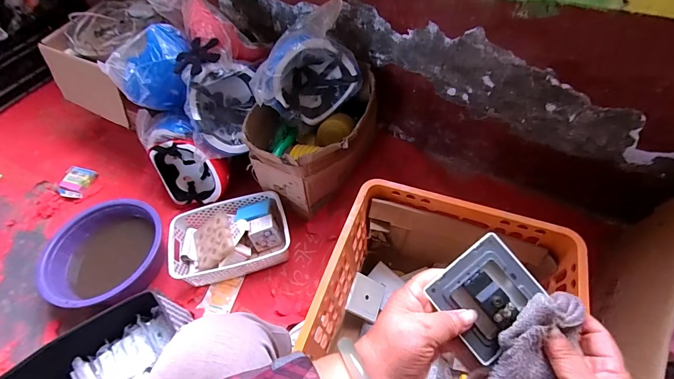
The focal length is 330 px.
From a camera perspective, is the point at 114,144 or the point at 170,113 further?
the point at 114,144

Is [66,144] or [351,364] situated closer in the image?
[351,364]

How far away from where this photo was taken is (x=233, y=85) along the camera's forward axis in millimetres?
888

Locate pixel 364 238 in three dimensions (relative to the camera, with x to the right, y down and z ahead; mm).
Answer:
(64, 113, 756)

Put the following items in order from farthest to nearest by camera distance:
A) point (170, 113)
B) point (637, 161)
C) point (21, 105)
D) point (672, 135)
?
point (21, 105) > point (170, 113) > point (637, 161) > point (672, 135)

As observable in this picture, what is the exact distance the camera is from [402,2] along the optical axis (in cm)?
72.3

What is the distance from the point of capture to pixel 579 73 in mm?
656

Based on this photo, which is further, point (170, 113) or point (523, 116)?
point (170, 113)

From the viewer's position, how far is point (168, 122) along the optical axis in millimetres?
915

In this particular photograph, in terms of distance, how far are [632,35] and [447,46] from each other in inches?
12.69

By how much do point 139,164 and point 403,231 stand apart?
895 mm

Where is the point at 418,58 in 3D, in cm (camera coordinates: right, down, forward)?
(20.1, -32.3, 80.9)

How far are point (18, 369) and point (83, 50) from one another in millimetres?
866

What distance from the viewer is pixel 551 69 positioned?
675 mm

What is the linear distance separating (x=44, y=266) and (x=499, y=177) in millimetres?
1244

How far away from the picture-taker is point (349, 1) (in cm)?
78.6

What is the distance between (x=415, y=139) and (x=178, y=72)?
688 mm

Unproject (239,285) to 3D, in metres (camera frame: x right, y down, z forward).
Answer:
(-0.254, 0.253, 0.859)

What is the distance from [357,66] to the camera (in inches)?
32.82

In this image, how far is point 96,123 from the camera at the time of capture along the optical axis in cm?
118.9

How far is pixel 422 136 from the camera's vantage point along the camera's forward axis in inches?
40.15

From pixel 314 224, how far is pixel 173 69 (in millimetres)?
538

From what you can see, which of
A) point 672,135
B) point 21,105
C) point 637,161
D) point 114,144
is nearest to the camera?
point 672,135
